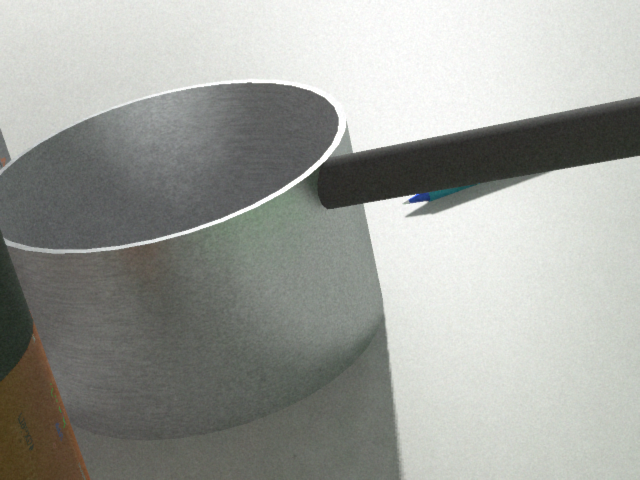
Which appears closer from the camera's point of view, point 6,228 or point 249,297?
point 249,297

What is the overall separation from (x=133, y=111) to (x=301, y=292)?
16.7 cm

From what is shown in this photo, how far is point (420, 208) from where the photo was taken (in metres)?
0.794

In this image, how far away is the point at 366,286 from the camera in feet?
2.234

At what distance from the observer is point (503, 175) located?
0.593 metres

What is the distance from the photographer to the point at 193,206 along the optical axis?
0.780 meters

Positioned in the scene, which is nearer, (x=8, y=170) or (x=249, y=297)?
(x=249, y=297)

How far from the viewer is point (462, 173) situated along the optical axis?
599 millimetres

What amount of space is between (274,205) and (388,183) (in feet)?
0.155

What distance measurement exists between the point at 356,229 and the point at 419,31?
0.390m

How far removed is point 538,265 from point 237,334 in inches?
6.40

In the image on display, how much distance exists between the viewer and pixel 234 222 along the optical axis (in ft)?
2.004

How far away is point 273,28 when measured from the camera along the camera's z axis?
3.627 feet

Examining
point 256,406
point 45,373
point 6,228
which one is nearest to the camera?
point 45,373

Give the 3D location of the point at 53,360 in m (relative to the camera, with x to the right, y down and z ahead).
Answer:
(-0.116, 0.052, 0.660)

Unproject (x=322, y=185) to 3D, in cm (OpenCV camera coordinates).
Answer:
(0.1, -2.3, 63.4)

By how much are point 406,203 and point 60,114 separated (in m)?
0.342

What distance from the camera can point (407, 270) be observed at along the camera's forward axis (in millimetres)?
738

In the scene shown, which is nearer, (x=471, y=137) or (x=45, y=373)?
(x=45, y=373)

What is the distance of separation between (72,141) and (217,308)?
0.538ft

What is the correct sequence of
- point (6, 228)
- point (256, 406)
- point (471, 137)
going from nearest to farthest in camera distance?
point (471, 137) → point (256, 406) → point (6, 228)

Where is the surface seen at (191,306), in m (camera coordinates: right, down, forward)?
(-0.052, 0.027, 0.620)

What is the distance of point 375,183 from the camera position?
0.620 m
